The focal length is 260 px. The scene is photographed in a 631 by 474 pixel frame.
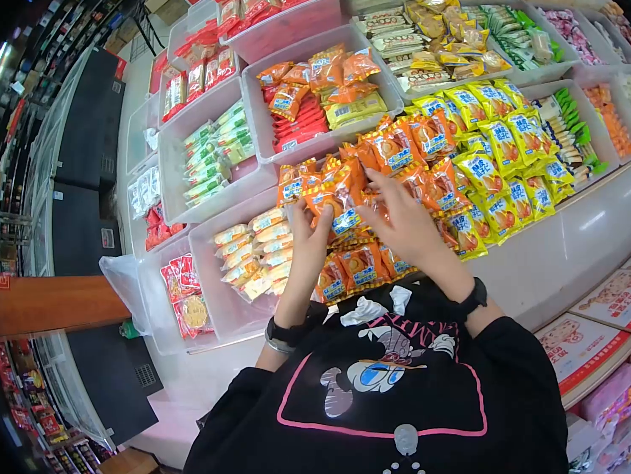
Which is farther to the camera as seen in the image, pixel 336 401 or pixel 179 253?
pixel 179 253

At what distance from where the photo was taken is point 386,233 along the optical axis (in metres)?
0.308

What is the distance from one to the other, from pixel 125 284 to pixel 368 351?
3.662ft

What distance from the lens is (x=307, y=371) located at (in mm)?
234

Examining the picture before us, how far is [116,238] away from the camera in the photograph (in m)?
2.040

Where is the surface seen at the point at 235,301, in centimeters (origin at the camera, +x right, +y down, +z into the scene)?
(-23.2, 18.2, 70.6)

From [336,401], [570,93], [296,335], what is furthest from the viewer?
[570,93]

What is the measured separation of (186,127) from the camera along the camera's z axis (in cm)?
69.2

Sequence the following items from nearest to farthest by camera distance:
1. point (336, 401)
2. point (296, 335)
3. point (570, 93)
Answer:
point (336, 401) < point (296, 335) < point (570, 93)

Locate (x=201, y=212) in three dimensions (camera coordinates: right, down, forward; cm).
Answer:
(-29.6, -6.1, 62.4)

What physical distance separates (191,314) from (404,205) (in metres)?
0.716

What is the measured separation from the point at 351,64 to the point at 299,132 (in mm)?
195

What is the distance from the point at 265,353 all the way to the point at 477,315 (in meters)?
0.305

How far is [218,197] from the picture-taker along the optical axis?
62.1cm

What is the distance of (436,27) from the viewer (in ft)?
1.390

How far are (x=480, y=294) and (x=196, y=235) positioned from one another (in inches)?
25.84

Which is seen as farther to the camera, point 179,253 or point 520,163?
point 179,253

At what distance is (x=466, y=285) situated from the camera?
0.288m

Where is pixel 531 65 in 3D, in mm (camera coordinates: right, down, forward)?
(561, -475, 403)

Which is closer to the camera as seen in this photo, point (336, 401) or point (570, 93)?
point (336, 401)

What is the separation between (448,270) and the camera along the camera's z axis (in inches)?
11.59

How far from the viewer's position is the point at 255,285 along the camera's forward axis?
0.695 m

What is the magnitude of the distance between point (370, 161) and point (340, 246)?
169 millimetres
